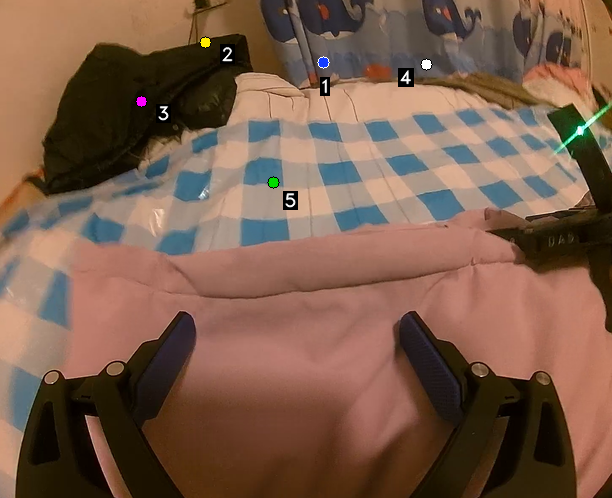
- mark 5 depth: 354 millimeters
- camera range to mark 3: 404 millimeters
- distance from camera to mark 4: 629 millimeters
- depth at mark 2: 482 millimeters
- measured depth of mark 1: 654 millimeters
